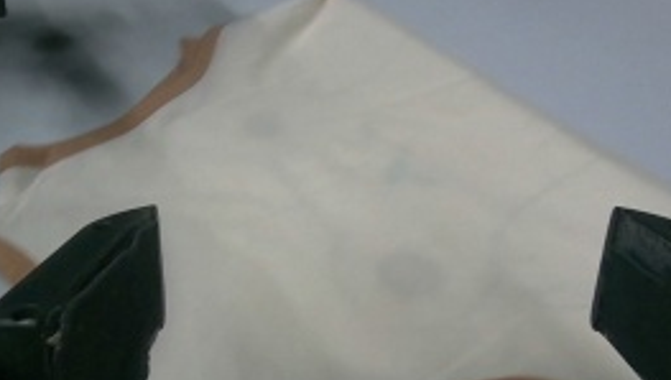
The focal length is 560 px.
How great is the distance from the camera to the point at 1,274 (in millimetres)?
224

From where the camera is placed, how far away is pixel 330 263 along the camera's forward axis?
0.684 ft

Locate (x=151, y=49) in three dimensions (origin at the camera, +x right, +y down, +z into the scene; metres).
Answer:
(-0.113, -0.086, 0.340)

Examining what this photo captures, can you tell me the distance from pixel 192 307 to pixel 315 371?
53mm

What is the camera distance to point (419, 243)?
0.211 metres

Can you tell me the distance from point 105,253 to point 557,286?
160mm

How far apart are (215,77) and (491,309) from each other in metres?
0.199

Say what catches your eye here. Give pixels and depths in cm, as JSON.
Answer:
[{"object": "cloth", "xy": [383, 248], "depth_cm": 21.1}]

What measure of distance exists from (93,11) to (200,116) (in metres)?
0.168

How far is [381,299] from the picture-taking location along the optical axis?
0.195 meters

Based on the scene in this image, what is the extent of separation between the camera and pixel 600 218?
212 mm

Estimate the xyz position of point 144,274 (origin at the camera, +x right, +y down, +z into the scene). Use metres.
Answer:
(-0.030, 0.013, 0.086)

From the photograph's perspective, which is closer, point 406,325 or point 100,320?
point 100,320

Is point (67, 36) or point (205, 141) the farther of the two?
point (67, 36)

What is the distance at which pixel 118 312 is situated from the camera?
0.077 meters

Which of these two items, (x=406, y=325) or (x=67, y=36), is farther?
(x=67, y=36)

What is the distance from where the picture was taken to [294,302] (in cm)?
19.8

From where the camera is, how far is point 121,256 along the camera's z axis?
0.079m
